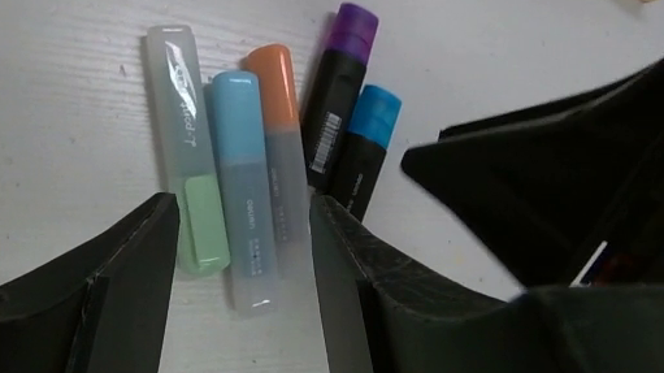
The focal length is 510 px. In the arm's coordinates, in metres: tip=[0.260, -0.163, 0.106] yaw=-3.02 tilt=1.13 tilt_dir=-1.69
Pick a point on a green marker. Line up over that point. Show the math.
Green marker: at (186, 155)
Spot straight below the gripper: (155, 219)
Gap right in the image: about 0.011 m
Gap up in the image: about 0.030 m
Image right, in the arm's axes = (cos(yaw), sin(yaw)) = (cos(-3.02), sin(-3.02)) = (-0.993, -0.121)
Image up, in the arm's axes = (-sin(yaw), cos(yaw)) = (0.121, -0.993)
Move = gap right * image right + gap up * image up = 0.011 * (-0.993, -0.121) + 0.030 * (0.121, -0.993) = (-0.007, -0.031) m
Goal = tip + move = (0.260, -0.163) + (-0.007, -0.031) = (0.253, -0.194) m
Distance to move = sqrt((-0.007)^2 + (-0.031)^2) = 0.032 m
Lined up before the move (within 0.02 m)? 0.032 >= 0.02, so no
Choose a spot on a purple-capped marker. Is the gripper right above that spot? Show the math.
Purple-capped marker: at (337, 96)
Spot straight below the gripper: (155, 219)
Gap right in the image: about 0.093 m
Gap up in the image: about 0.066 m
Image right, in the arm's axes = (cos(yaw), sin(yaw)) = (cos(-3.02), sin(-3.02)) = (-0.993, -0.121)
Image up, in the arm's axes = (-sin(yaw), cos(yaw)) = (0.121, -0.993)
Move = gap right * image right + gap up * image up = 0.093 * (-0.993, -0.121) + 0.066 * (0.121, -0.993) = (-0.084, -0.077) m
Goal = tip + move = (0.260, -0.163) + (-0.084, -0.077) = (0.176, -0.240) m
Distance to move = sqrt((-0.084)^2 + (-0.077)^2) = 0.114 m
Lined up (within 0.02 m)? 0.114 >= 0.02, so no
